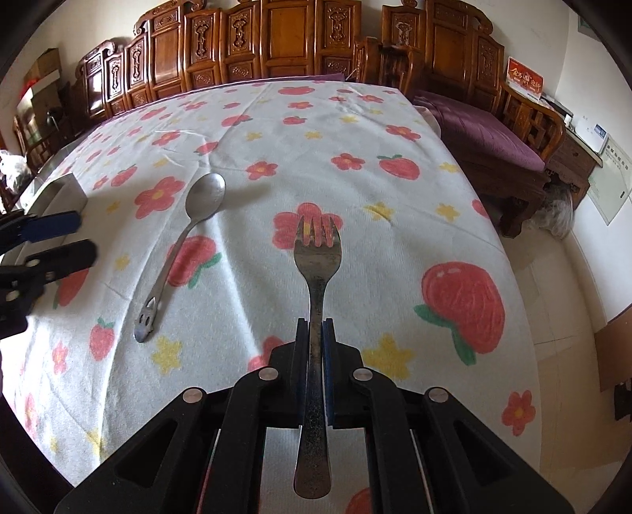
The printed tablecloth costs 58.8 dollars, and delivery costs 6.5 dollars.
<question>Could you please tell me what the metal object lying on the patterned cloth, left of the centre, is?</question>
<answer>It is a metal spoon with a decorative cut-out at the end of its handle.</answer>
<question>Less than 70 millimetres between the lens and the surface at (465, 275)?</question>
<answer>No</answer>
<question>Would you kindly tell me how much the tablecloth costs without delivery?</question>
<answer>The tablecloth costs 58.8 dollars.</answer>
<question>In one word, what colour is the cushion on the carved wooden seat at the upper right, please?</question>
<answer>Purple</answer>
<question>Is the surface at (511, 205) further back in the scene than the metal fork at pixel (318, 253)?</question>
<answer>Yes</answer>
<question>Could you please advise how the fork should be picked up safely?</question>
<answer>Grip it gently by the handle and keep the pointed tines away from people.</answer>
